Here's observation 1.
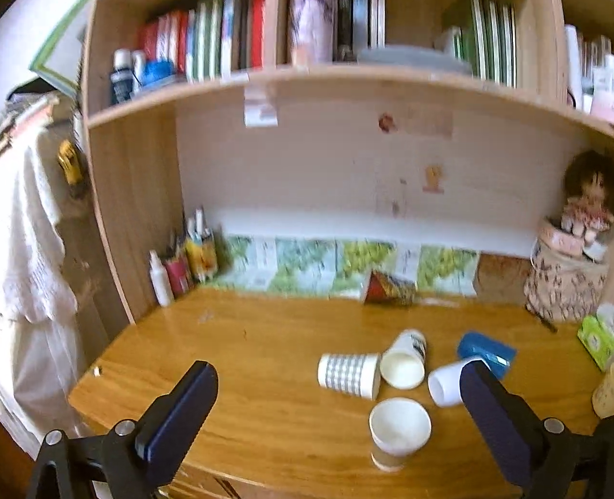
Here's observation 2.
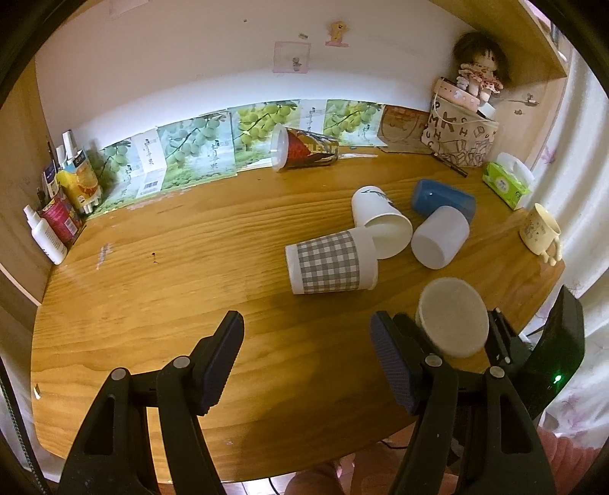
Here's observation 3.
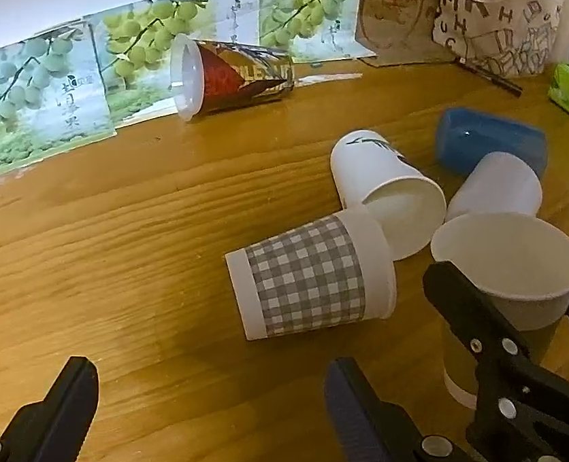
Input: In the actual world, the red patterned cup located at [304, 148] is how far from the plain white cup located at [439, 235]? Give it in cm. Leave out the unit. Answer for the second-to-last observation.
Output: 25.1
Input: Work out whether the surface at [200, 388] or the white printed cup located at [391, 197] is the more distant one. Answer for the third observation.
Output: white printed cup located at [391, 197]
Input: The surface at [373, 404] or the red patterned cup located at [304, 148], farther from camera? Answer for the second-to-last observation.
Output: red patterned cup located at [304, 148]
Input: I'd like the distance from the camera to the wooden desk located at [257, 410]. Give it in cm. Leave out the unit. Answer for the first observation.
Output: 38.5
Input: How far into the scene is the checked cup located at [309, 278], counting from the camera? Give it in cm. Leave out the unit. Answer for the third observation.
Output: 21.3
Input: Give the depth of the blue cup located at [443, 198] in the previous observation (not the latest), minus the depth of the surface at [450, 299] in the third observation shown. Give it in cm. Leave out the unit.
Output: 15.7
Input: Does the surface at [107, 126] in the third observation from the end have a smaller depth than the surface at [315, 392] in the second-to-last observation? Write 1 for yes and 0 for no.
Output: 0
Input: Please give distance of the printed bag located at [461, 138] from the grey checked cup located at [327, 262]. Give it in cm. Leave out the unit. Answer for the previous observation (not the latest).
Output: 52.1
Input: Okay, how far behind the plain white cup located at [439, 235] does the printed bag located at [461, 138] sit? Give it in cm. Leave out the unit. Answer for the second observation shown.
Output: 17.6
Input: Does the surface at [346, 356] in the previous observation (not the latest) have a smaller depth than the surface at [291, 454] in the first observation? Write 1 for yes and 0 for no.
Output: 1
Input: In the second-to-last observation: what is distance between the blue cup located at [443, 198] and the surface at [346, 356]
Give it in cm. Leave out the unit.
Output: 27.1
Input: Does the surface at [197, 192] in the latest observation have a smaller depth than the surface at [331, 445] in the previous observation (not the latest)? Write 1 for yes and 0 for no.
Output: 0
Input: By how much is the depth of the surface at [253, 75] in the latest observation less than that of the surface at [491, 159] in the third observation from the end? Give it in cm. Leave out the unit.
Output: 17.0
